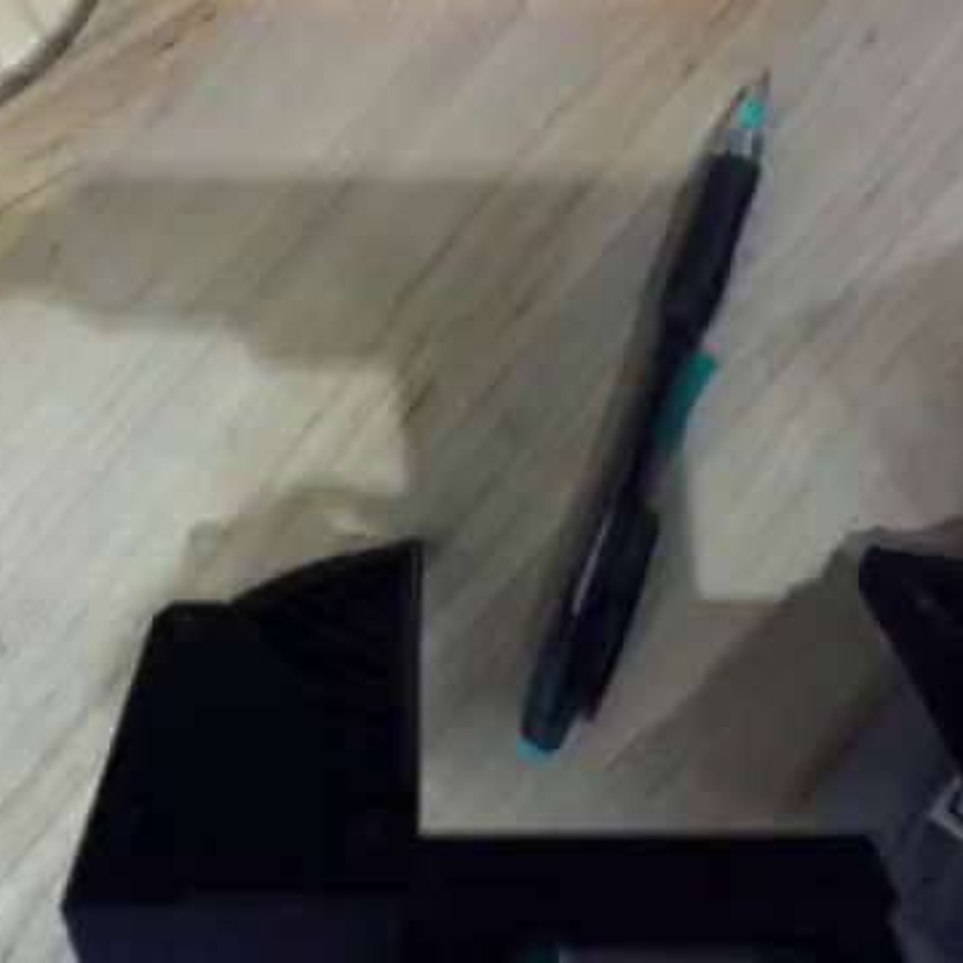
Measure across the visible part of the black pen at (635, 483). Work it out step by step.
True span ≈ 14.7 cm
Edge pixels: (552, 751), (761, 79)
Apparent span = √((761 − 552)² + (751 − 79)²) = 704 px
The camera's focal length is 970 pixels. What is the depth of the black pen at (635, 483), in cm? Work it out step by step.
Distance = focal length × true span / apparent span = 970 × 14.7 / 704 = 20.3 cm
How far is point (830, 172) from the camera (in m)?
0.21
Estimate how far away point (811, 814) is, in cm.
21.9
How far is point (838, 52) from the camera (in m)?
0.20
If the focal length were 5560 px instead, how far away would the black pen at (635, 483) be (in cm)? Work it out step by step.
Distance = focal length × true span / apparent span = 5560 × 14.7 / 704 = 116.1 cm
